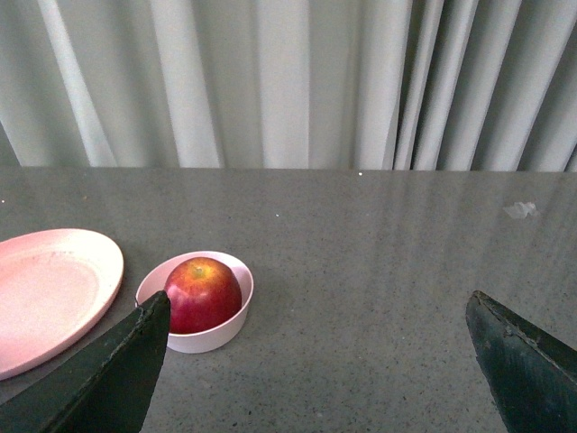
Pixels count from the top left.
Pointing the fingers straight at the bowl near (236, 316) calls for a shift of 2.3 inches left and 7.3 inches down.
For the fingertips to be even with the plate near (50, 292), the arm must advance 9.7 inches.
Distance from the fingertips to the apple: 10.0 inches.
Relative to the camera, the bowl sits at a depth of 13.7 inches.
The horizontal offset in the image from the tool tip to the plate is 11.5 inches left.
